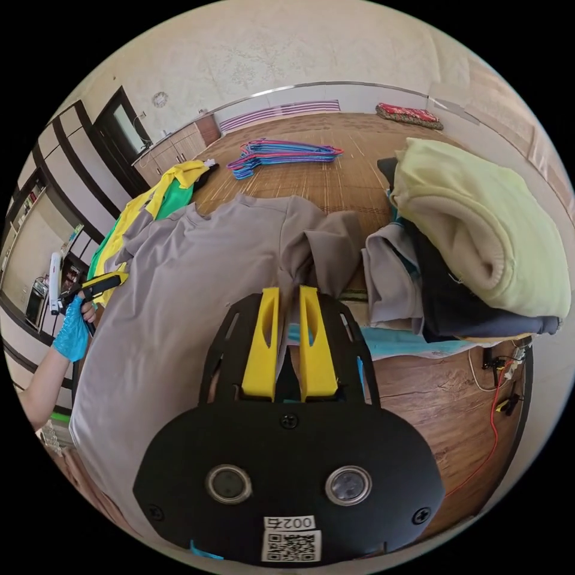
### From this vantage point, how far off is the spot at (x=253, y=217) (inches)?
13.1 in

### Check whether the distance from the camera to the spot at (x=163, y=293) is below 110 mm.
no

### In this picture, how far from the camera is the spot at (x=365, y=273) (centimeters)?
22.3 cm

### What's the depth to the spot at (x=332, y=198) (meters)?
0.352 m

